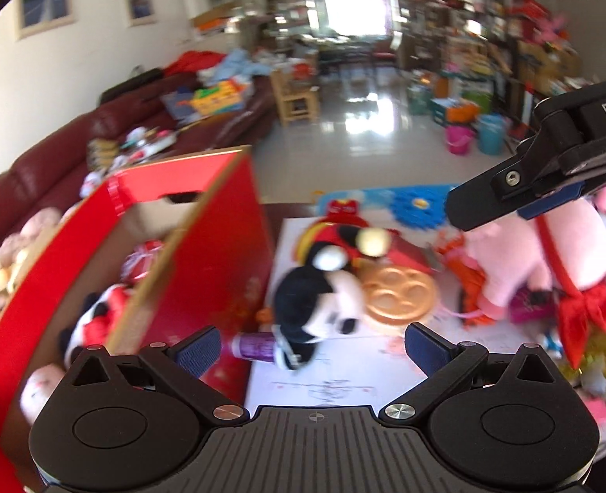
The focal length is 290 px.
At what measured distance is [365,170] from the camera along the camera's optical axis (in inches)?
69.52

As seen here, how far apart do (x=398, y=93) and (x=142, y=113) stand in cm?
303.4

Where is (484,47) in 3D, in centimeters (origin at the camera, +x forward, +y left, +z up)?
(194.7, -174.0, 198.8)

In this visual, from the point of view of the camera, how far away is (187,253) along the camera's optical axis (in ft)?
0.856

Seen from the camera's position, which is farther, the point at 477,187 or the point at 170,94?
the point at 170,94

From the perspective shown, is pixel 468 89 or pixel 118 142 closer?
pixel 118 142

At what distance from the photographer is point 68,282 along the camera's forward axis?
1.068 ft

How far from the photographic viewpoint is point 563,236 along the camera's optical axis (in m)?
0.219

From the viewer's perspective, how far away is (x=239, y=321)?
378 mm

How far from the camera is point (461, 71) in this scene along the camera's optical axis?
2.180m

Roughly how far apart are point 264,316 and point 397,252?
0.202 meters

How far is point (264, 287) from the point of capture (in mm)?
463

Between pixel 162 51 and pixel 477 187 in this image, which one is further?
pixel 162 51

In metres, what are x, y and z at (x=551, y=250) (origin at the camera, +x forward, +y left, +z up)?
(0.228, -0.265, -0.001)

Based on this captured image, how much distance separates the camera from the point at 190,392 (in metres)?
0.066

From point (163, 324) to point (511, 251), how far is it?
0.349 meters

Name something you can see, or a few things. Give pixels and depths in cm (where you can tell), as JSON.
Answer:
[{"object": "open red cardboard box", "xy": [225, 244], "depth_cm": 33.7}, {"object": "black-and-white plush mouse", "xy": [314, 300], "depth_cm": 29.9}, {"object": "gold coin toy", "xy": [398, 294], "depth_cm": 34.8}, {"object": "pink toy", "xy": [39, 385]}, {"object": "panda plush", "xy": [95, 319], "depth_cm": 28.2}, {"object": "pink plush", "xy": [536, 257], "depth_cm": 24.0}]

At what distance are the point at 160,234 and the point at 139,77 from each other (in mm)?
2046
